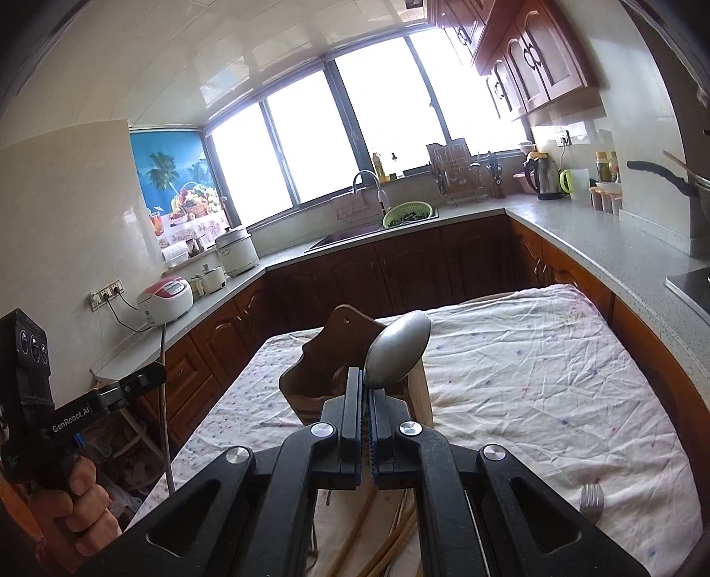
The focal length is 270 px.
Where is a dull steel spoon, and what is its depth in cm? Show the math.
Location: (398, 350)
Edges: (367, 386), (425, 314)
Apparent span = sqrt((425 - 367)^2 + (386 - 314)^2) = 92 px
Physical span ≈ 3.8 cm
Depth = focal length * physical span / apparent span = 270 * 3.8 / 92 = 11.2 cm
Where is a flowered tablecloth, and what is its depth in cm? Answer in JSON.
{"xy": [532, 381], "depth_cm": 31.8}
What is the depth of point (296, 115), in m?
1.845
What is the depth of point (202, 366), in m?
1.090
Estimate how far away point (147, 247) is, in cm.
134.5
